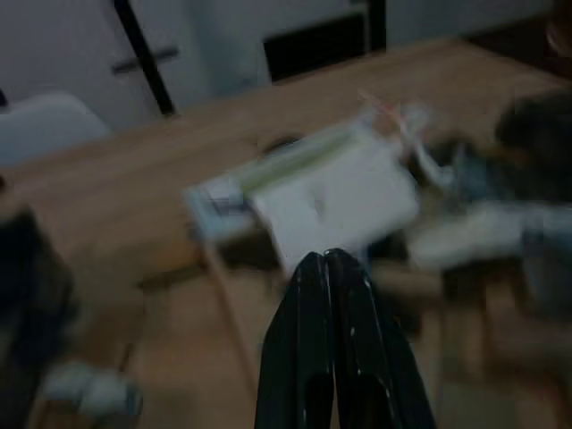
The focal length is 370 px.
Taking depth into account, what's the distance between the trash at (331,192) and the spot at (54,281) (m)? 0.215m
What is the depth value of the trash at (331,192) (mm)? 220mm
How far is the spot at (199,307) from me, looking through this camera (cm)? 26.2cm
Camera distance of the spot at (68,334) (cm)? 26.4cm
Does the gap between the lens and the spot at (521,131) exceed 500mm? no
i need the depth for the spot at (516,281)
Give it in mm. 188mm
